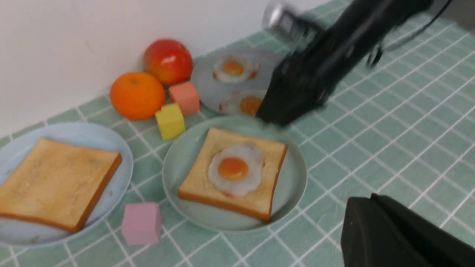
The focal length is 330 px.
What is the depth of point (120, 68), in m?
0.54
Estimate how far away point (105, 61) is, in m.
0.52
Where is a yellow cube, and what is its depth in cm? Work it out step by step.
Location: (170, 119)
Edge pixels: (165, 104), (175, 137)
Size in pixels = sqrt((175 - 165)^2 + (137 - 104)^2) = 34 px
Physical size: about 4.9 cm
Depth = focal length * physical size / size in pixels = 330 * 4.9 / 34 = 47.6 cm
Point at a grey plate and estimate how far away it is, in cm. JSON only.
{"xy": [216, 91], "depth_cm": 56.5}
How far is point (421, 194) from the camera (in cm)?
44.1
